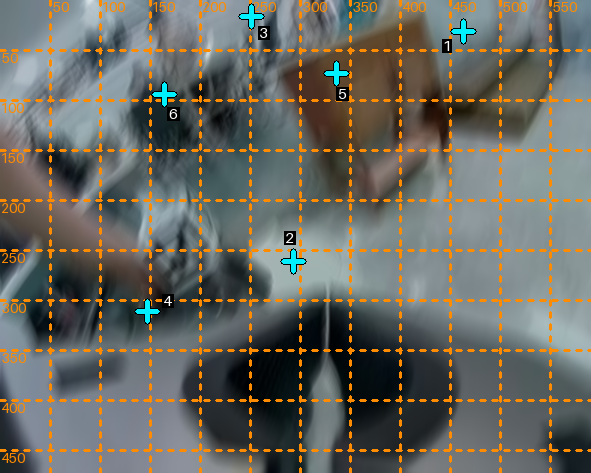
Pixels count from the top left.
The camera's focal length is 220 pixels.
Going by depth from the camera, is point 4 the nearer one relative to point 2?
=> Yes.
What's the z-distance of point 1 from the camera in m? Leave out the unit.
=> 1.51
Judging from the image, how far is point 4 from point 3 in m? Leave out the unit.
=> 7.27
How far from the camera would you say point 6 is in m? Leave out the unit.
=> 1.38
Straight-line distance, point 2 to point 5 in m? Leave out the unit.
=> 0.57
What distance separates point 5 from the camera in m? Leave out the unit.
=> 0.57
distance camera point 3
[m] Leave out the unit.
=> 4.35
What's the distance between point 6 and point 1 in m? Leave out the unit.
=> 3.24
